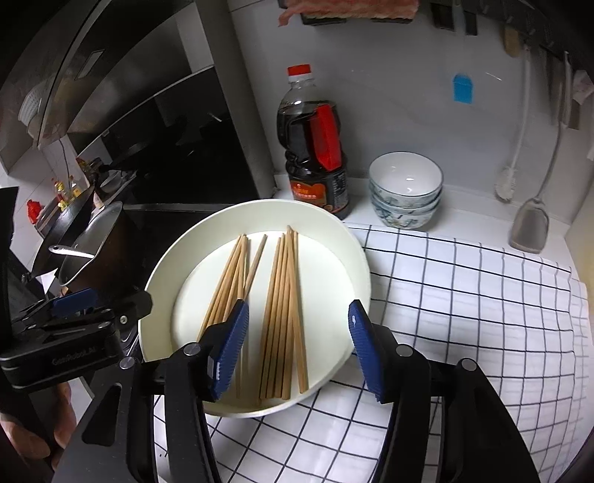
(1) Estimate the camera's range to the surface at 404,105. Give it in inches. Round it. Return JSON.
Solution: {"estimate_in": 11}
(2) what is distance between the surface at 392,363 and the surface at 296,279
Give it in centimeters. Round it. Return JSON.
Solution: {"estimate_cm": 23}
